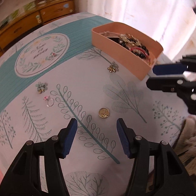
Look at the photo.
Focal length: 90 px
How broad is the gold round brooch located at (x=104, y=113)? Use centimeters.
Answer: 2 centimeters
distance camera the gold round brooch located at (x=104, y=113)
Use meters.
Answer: 0.16 meters
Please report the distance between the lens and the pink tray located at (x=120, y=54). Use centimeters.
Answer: 19 centimeters
